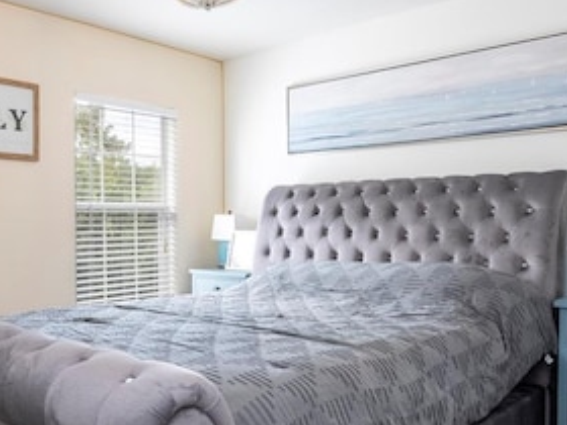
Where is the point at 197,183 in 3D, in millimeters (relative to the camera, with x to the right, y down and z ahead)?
(-690, -225, 4586)

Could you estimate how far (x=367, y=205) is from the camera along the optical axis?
376 cm

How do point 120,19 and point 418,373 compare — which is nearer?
point 418,373

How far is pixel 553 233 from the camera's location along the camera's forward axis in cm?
321

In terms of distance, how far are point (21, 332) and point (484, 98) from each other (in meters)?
2.94

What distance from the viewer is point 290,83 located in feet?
14.5

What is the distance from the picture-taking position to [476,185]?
3486 millimetres

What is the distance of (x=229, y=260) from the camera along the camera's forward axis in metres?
4.33

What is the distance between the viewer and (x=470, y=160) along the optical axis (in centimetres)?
373

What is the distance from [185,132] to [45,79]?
123cm

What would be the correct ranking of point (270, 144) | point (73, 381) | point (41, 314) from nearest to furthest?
point (73, 381), point (41, 314), point (270, 144)

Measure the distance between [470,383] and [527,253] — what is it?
1094mm

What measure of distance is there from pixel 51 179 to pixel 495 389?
264cm

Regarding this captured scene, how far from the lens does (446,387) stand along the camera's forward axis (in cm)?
219

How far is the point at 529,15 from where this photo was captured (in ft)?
11.6

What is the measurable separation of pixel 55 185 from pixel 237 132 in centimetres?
163

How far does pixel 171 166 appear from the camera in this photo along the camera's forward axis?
14.6 feet

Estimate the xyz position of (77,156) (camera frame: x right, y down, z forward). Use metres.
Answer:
(-1.37, -0.37, 3.76)

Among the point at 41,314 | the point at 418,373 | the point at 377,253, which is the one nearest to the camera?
the point at 418,373

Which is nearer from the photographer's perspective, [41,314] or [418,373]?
[418,373]

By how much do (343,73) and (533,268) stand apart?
1735 mm

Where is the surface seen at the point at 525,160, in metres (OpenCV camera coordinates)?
(1.25, -0.27, 3.57)

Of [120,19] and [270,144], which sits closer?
[120,19]
